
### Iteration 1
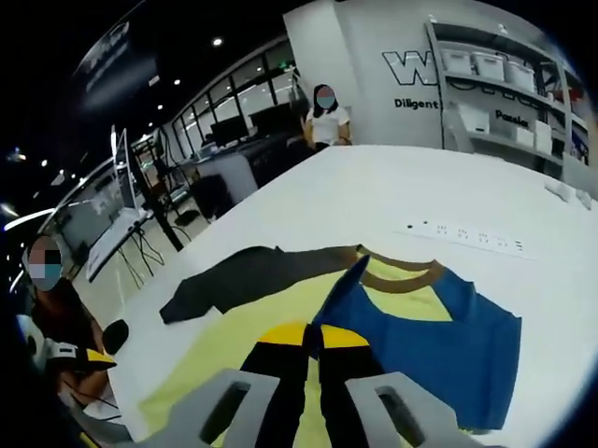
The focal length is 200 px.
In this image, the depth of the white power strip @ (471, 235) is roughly 255 millimeters.
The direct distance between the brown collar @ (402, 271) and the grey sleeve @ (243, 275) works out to 240 millimeters.

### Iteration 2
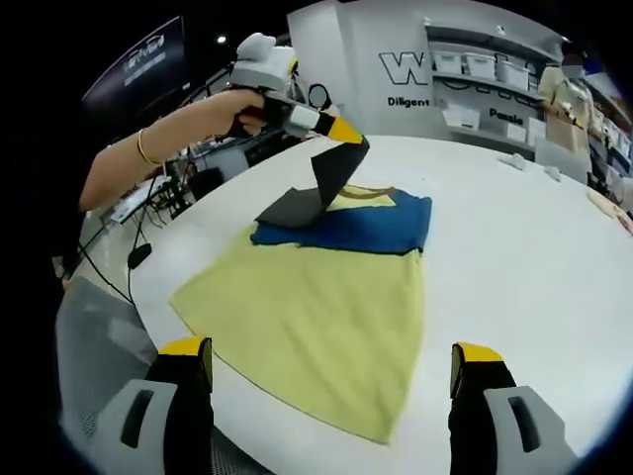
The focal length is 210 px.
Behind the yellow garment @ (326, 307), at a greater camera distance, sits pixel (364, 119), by 2070 millimeters.
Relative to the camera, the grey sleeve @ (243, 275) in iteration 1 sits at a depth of 303 millimeters.
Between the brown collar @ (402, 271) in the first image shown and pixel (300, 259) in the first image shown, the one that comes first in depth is the brown collar @ (402, 271) in the first image shown.
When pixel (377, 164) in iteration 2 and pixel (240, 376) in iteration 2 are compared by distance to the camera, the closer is pixel (240, 376) in iteration 2.
